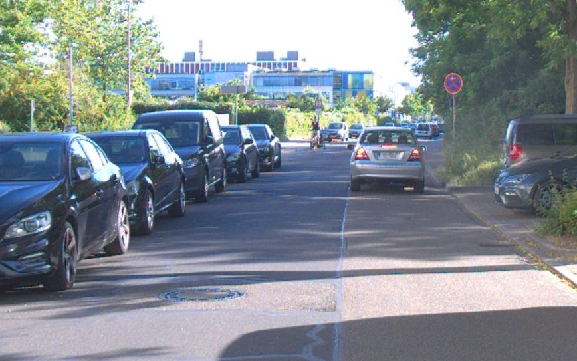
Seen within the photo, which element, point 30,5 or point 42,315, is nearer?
point 42,315

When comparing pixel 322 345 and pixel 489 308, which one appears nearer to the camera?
pixel 322 345

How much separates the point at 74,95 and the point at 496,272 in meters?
49.2

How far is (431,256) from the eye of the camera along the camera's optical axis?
1263 cm

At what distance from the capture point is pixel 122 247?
1311 cm

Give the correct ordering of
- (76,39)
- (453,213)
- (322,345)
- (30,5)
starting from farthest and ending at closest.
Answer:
(76,39) → (30,5) → (453,213) → (322,345)

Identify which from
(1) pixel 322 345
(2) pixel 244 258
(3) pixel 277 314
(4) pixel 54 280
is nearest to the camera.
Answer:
(1) pixel 322 345

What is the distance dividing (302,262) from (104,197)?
7.47 ft

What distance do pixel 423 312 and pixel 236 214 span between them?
9846 millimetres

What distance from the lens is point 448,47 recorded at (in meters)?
40.1

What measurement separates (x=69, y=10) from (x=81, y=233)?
161ft

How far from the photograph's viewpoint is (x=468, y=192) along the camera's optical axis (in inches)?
952

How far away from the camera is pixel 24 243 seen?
9745mm

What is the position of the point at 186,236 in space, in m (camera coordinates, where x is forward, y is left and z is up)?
(14.97, 1.39, -0.72)

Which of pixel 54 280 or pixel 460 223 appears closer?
pixel 54 280

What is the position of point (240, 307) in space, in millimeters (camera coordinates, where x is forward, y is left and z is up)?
(9121, 392, -1012)

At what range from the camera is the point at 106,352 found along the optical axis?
745 centimetres

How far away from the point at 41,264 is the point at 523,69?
3283cm

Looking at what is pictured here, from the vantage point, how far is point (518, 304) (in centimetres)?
945

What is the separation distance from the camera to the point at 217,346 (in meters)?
7.49

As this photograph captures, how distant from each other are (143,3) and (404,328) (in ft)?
216

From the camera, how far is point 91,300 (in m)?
9.84

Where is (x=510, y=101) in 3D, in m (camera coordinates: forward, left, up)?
(38.33, -8.03, 2.71)
